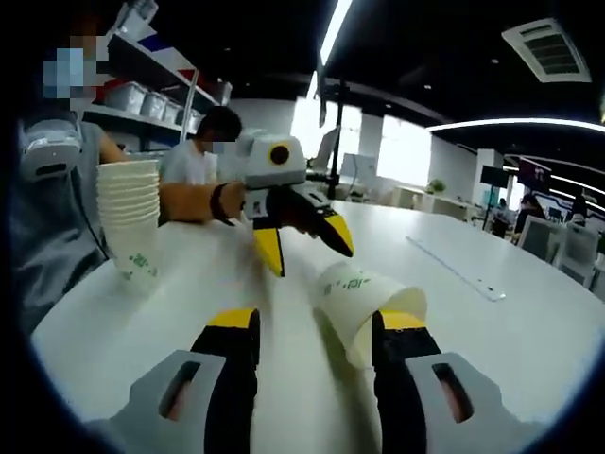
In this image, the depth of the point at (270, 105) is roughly 449 cm.
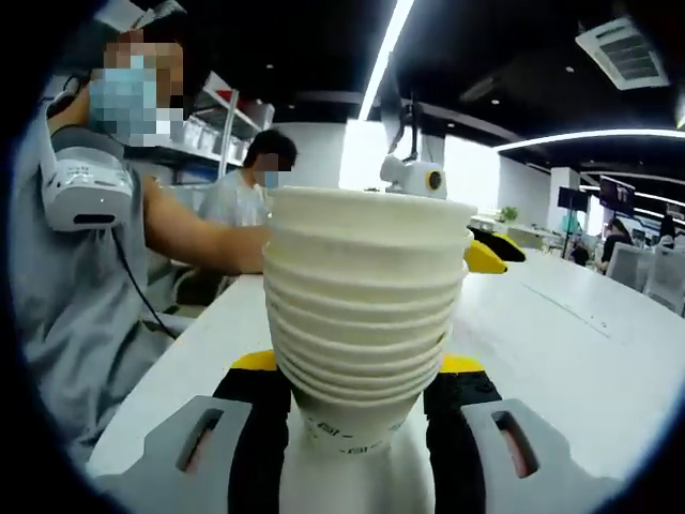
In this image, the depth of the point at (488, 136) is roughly 419 cm.
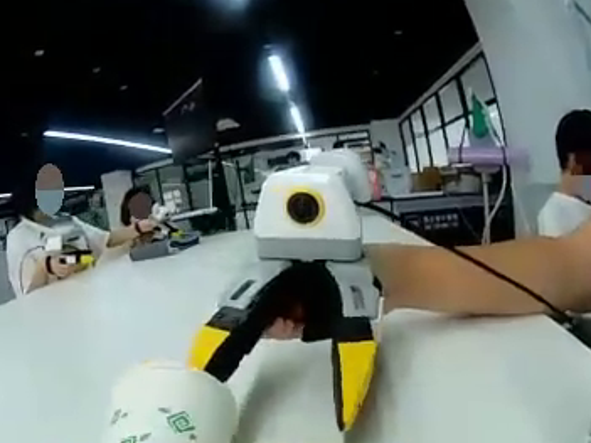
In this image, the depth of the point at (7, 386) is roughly 27 cm.
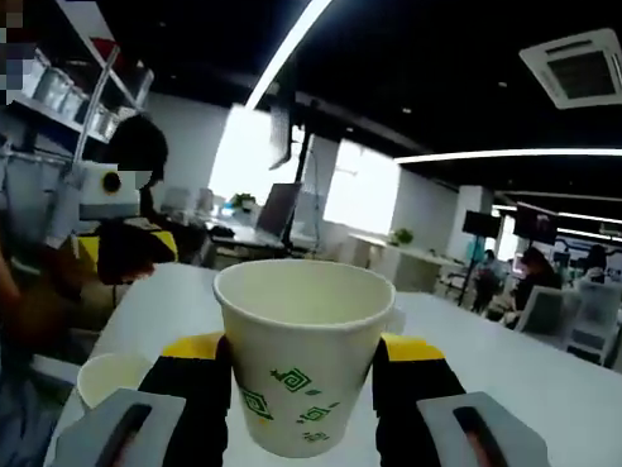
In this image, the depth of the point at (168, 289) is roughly 58 cm.
